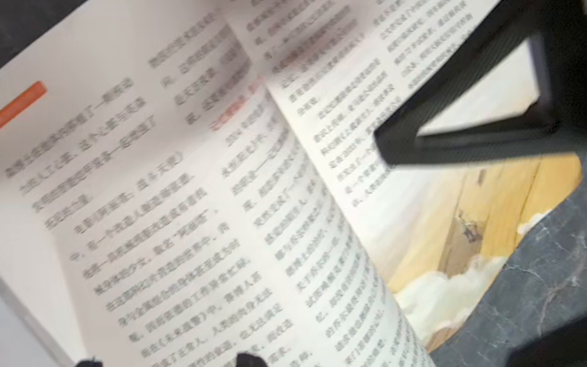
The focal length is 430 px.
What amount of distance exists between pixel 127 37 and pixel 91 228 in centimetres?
7.8

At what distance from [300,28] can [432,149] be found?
0.313ft

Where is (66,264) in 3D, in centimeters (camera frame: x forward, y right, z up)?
(17.7, -10.0, -3.5)

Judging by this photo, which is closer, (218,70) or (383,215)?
(218,70)

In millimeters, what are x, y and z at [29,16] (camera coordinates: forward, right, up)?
(164, -116, 70)

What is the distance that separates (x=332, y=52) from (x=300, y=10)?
0.093 ft

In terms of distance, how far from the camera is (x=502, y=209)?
0.33 metres

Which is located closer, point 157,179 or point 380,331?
point 157,179

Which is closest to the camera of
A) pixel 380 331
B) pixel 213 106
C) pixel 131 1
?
pixel 131 1

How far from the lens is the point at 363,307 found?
242mm

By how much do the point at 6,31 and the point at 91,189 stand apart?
7.7cm

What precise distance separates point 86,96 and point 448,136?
14.2cm

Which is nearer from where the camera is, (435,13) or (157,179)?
(157,179)

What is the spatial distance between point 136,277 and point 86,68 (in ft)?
0.29

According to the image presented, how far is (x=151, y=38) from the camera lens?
16.4 cm

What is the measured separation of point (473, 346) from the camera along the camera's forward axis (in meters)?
0.33

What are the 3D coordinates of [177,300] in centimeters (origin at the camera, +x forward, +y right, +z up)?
(19.0, -5.2, -4.8)

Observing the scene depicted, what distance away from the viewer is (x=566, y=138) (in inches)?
7.31

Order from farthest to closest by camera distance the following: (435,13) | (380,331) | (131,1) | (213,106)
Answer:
(435,13) > (380,331) > (213,106) > (131,1)

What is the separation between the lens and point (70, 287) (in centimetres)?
18.0

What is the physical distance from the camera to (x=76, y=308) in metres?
0.18

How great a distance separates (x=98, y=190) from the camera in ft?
0.56

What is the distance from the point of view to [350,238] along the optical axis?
24.6cm
